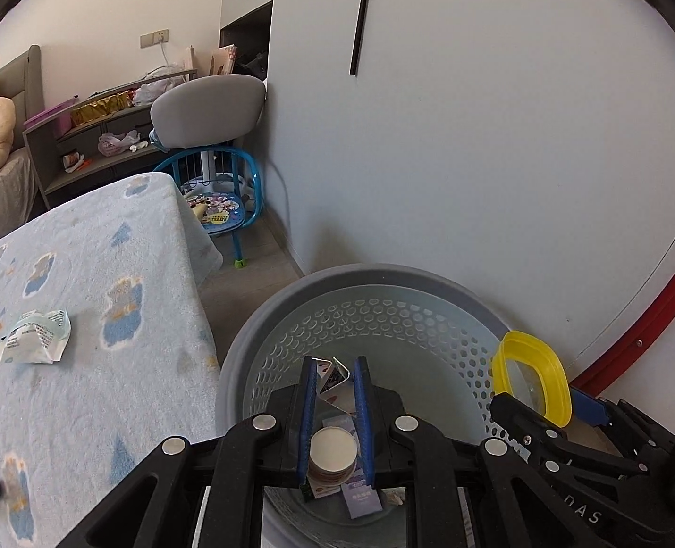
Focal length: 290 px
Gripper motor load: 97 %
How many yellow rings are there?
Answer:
Just one.
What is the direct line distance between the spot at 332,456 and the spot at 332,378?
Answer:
Approximately 19.9 cm
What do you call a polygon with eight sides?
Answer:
An octagon.
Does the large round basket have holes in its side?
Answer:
Yes, the side of the basket is full of holes.
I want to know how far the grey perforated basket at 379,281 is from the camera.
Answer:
Approximately 27.2 cm
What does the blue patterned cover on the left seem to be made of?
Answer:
It seems to be made of soft, fleecy fabric.
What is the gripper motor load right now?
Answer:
The gripper motor load is 97 %.
